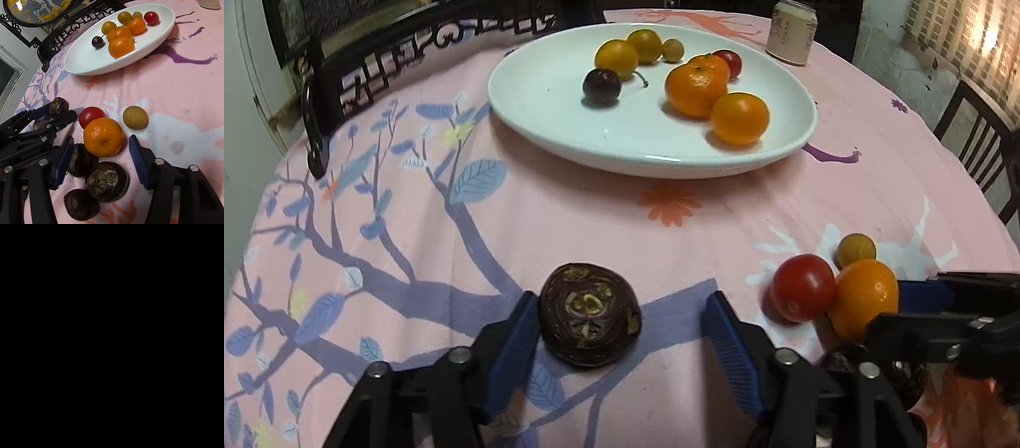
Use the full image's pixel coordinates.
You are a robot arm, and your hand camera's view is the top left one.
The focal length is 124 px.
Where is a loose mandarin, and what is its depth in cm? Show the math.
Position in the image: (103, 137)
Endpoints: (83, 140), (124, 133)
Size in the image = sqrt((124 - 83)^2 + (140 - 133)^2) = 42 px
Real size: about 3.9 cm
Distance from the camera = focal length * real size / size in the image = 124 * 3.9 / 42 = 11.5 cm
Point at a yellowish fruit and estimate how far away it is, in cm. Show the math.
Position in the image: (135, 117)
Endpoints: (122, 117), (148, 117)
Size in the image = 148 - 122 = 26 px
Real size: about 2.6 cm
Distance from the camera = focal length * real size / size in the image = 124 * 2.6 / 26 = 12.4 cm
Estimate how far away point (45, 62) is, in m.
0.447
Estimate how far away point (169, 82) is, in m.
0.128
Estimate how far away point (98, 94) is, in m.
0.186
